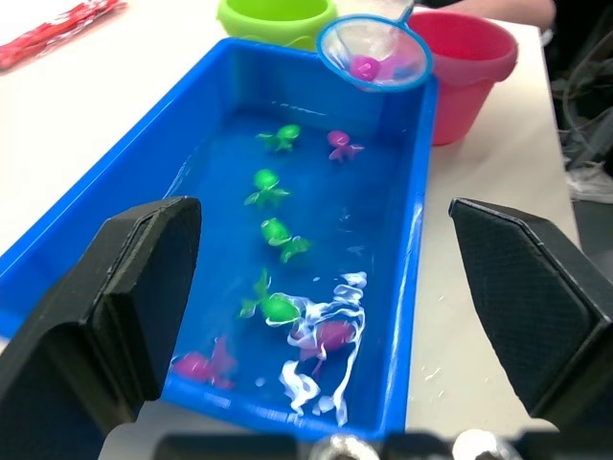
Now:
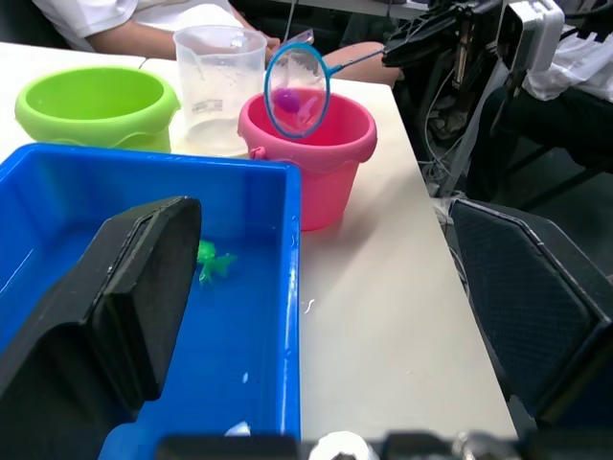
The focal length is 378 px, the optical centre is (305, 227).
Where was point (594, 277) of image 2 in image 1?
on the gripper
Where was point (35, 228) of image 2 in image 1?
[220, 107]
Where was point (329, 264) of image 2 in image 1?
[450, 177]
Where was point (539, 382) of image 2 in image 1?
on the gripper
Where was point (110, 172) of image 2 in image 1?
[282, 67]
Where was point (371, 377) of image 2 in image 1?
hidden
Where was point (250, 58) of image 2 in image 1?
out of view
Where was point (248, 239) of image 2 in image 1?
[382, 141]
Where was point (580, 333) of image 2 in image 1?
on the gripper
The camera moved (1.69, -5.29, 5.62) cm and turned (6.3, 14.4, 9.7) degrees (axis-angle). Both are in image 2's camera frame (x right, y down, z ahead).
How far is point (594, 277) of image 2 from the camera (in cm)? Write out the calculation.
Same point in image 1: it moves with the camera, so can't triangulate
Estimated depth ≈ 5.9 cm
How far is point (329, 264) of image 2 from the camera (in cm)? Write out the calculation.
Same point in image 1: (450, 177)
Lens distortion: small
Corrected for the turn = (450, 177) rotated by (-6.3, -14.4, -9.7) degrees = (342, 206)
Shift in y = 206 - 264 = -58 px
Pixels from centre = 206 - 227 = -21 px
Depth = (focal length × move down - pixels from centre × move ahead) / shift = (378 × (-5.29) - (-21) × 5.62) / (-58) = (-1999.62 - (-118.02)) / (-58) = -1881.6 / (-58) = 32.4 cm
